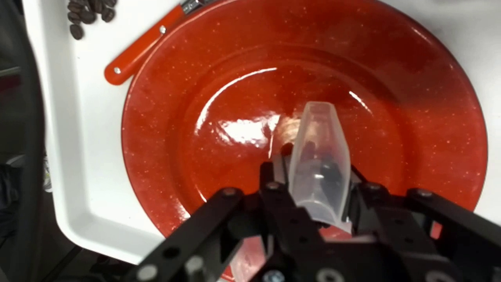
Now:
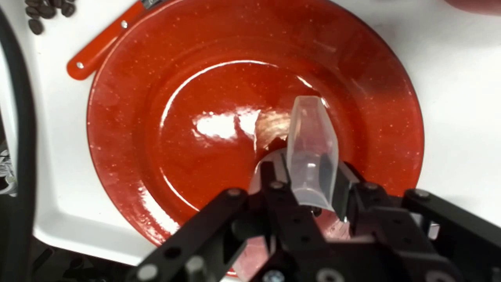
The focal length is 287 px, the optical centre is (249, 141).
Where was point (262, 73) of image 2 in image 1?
[303, 80]
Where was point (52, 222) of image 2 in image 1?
[82, 223]
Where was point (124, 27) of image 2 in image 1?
[163, 32]
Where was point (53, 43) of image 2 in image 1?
[92, 48]
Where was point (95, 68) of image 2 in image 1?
[132, 73]
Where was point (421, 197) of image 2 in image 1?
on the gripper
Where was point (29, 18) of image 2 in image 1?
[71, 23]
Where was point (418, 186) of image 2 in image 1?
[476, 209]
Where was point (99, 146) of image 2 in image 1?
[133, 152]
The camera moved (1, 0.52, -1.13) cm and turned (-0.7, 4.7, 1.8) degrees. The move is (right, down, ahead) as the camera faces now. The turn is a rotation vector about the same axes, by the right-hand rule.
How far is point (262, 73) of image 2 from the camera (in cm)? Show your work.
Match in image 1: (303, 80)
Lens distortion: small
Corrected for the turn = (303, 80) rotated by (0.7, -4.7, -1.8) degrees = (277, 76)
Shift in x = 277 - 262 = 15 px
Pixels from centre = 277 - 249 = 28 px
Depth = (focal length * move right - pixels from centre * move ahead) / shift = (287 * 1 - 28 * (-1.13)) / 15 = (287 - (-31.64)) / 15 = 318.64 / 15 = 21.2 cm
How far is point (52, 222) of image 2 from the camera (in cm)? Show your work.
Match in image 1: (82, 223)
Lens distortion: small
Corrected for the turn = (82, 223) rotated by (0.7, -4.7, -1.8) degrees = (52, 229)
Shift in y = 229 - 222 = 7 px, too small to triangulate
Estimated depth ≈ 30.0 cm
